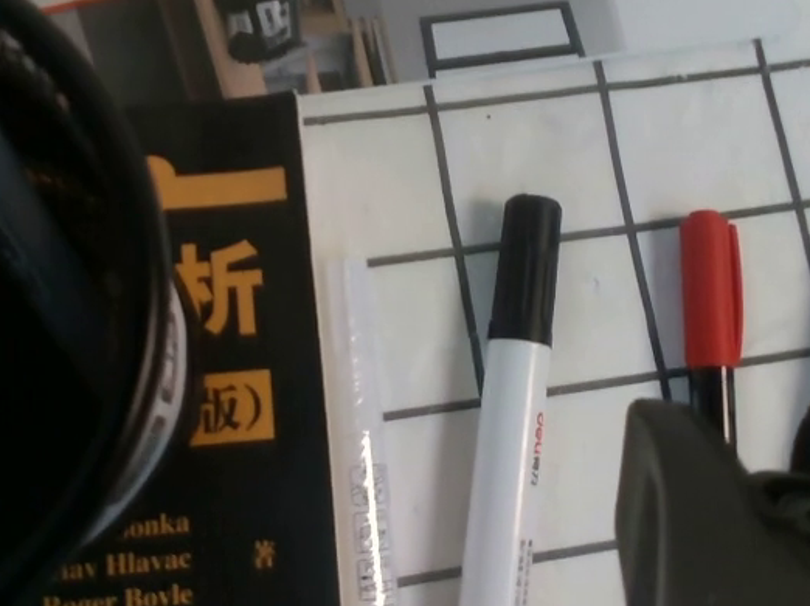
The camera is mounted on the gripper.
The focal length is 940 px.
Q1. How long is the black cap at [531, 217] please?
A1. 3.7 centimeters

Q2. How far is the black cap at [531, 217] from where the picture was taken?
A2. 23.6 centimeters

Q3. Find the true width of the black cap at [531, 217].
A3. 1.4 centimeters

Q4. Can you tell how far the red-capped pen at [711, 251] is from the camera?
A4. 24.3 centimeters

